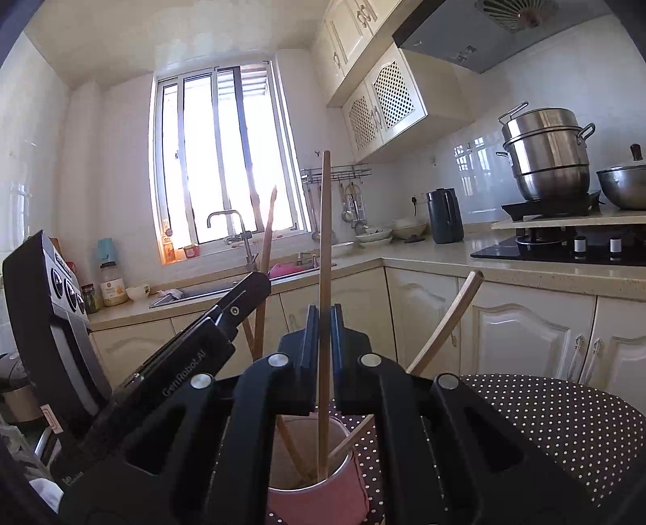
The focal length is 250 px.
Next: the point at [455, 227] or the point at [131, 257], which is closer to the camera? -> point at [455, 227]
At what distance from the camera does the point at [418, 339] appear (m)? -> 0.855
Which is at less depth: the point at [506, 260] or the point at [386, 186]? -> point at [506, 260]
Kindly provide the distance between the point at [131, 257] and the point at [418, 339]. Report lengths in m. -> 1.562
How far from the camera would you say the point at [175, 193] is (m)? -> 1.350
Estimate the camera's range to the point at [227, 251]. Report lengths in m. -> 1.359
